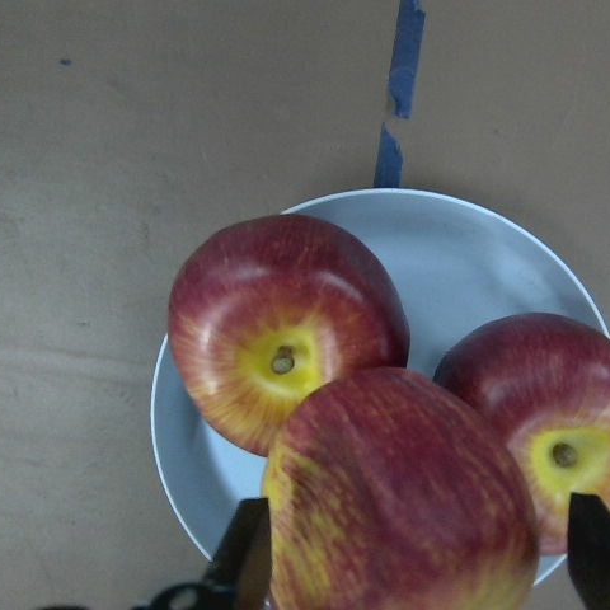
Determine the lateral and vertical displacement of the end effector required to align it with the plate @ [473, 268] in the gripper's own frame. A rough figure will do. 3 cm right, 7 cm up.
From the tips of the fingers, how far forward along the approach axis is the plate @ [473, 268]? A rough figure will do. Approximately 7 cm.
